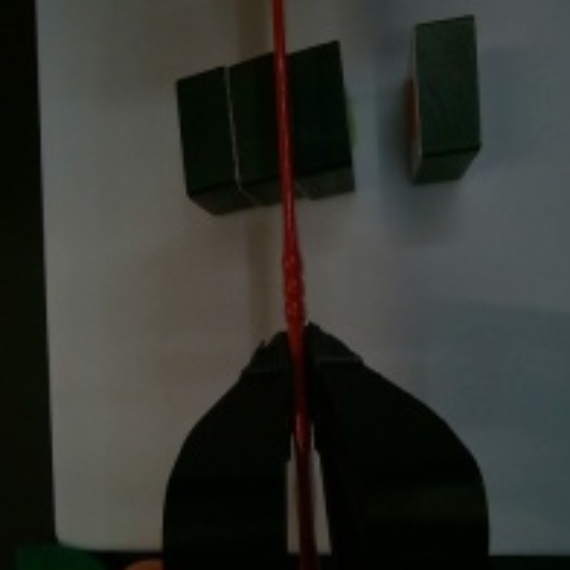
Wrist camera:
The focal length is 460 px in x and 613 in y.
Question: Distance between the point at (222, 309) and the point at (359, 245) please
[a] 1.3 inches
[b] 5.7 inches
[c] 2.7 inches
[d] 0.6 inches
Answer: c

Question: what's the real distance the point at (490, 426) to the point at (391, 103)
[a] 1.3 inches
[b] 0.7 inches
[c] 2.4 inches
[d] 4.6 inches
Answer: d

Question: Camera-to-point at (347, 283) range?
[a] 8.3 inches
[b] 15.8 inches
[c] 30.2 inches
[d] 4.3 inches
Answer: a

Question: depth of the point at (359, 245)
[a] 2.9 inches
[b] 13.8 inches
[c] 4.9 inches
[d] 8.3 inches
Answer: d

Question: Is the point at (391, 103) out past 4 inches from the camera?
[a] Yes
[b] No
Answer: a

Question: Tell me the distance from the viewpoint to the point at (10, 79).
[a] 10.0 inches
[b] 6.2 inches
Answer: a

